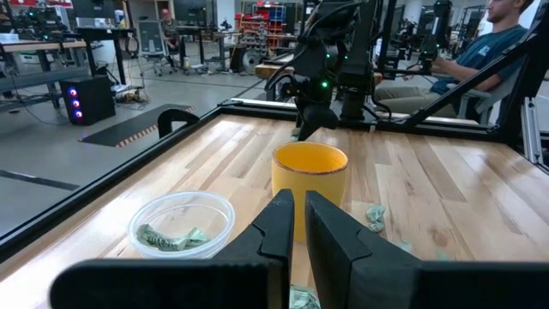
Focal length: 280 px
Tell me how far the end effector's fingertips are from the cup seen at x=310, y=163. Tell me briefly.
Estimated at 9.5 in.
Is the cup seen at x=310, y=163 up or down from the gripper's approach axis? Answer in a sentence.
The gripper should go down.
